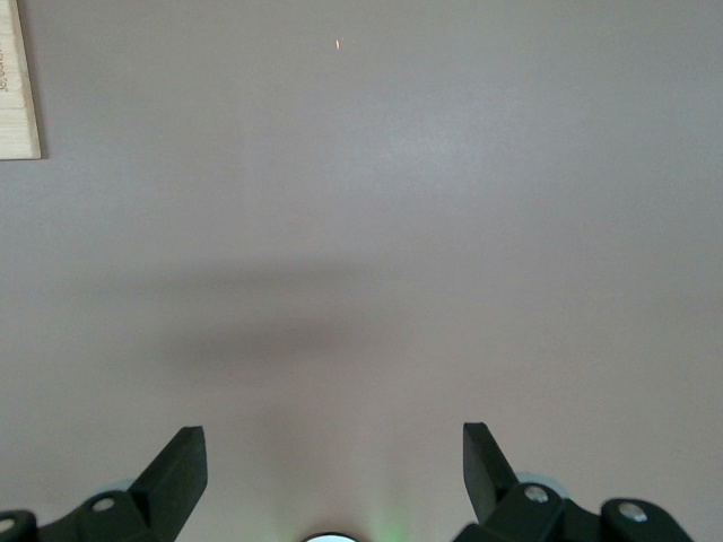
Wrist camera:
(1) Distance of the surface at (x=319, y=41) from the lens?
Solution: 0.577 meters
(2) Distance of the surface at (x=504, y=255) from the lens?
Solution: 0.625 meters
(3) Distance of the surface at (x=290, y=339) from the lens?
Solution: 0.645 meters
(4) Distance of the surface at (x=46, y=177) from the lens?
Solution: 0.605 meters
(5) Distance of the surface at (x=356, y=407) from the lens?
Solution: 0.663 meters
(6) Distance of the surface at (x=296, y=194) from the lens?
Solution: 0.611 meters
